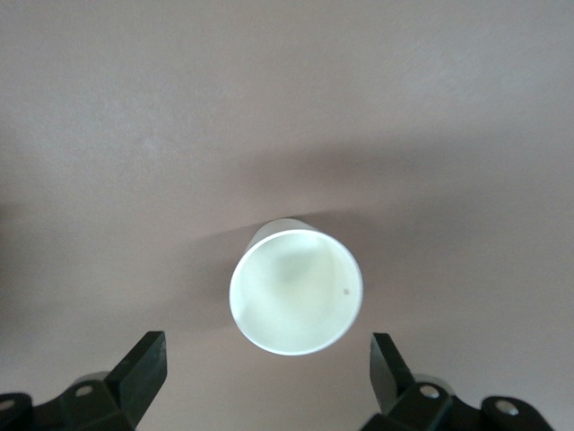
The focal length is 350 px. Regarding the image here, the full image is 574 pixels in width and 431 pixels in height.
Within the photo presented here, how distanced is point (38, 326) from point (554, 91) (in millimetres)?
448

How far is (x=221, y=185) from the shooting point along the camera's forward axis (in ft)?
0.861

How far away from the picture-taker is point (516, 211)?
29.1 cm

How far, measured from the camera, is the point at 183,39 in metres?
0.240

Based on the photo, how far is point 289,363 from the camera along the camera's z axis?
29.9 centimetres

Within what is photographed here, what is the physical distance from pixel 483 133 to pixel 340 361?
224mm

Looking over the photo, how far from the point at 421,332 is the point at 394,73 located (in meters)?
0.218

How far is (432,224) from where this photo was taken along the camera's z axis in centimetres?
28.6

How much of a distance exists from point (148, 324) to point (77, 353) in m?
0.062

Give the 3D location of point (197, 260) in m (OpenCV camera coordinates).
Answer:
(-0.072, 0.032, 0.272)

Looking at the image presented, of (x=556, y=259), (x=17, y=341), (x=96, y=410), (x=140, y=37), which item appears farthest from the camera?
(x=556, y=259)

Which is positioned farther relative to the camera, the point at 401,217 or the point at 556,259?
the point at 556,259

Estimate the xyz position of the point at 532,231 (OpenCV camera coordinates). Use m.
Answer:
(0.208, 0.010, 0.296)

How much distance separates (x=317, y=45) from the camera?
24.9 centimetres

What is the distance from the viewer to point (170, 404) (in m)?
0.296

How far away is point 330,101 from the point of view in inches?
10.16

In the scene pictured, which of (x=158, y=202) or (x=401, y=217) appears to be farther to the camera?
(x=401, y=217)
